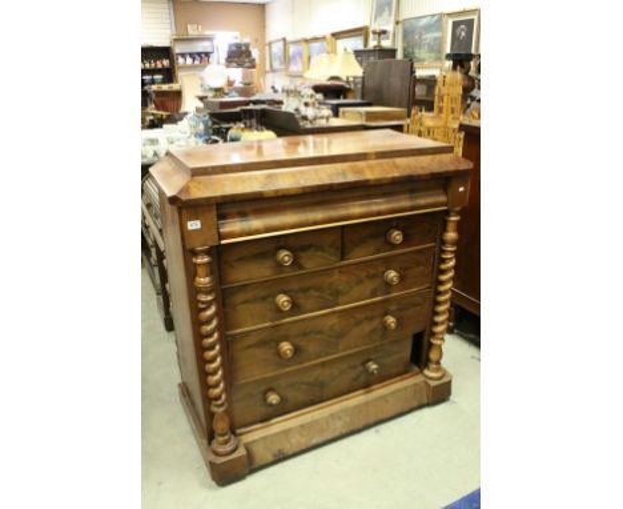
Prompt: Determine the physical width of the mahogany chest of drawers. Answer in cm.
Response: 118 cm

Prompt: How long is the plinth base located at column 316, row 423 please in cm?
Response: 107 cm

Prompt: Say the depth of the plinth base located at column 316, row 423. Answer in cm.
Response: 249 cm

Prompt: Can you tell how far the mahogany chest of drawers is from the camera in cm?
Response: 225 cm

